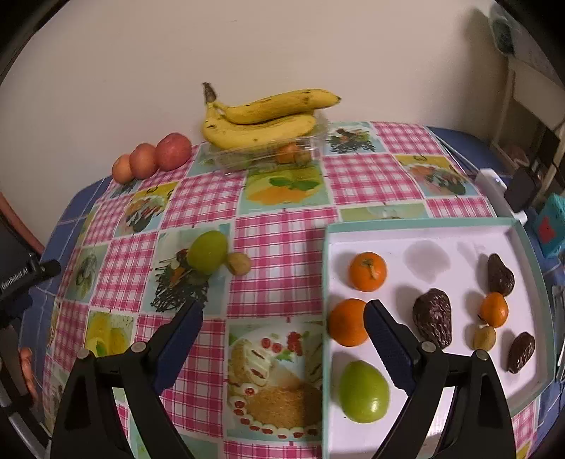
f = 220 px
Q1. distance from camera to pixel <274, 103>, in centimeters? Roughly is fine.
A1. 27 centimeters

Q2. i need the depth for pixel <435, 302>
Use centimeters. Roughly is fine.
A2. 14 centimeters

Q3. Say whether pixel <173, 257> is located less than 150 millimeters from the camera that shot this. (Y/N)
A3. N

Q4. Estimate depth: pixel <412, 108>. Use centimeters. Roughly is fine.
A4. 33 centimeters

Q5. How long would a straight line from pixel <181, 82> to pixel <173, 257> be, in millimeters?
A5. 351 millimeters

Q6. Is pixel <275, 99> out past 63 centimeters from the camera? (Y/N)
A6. N

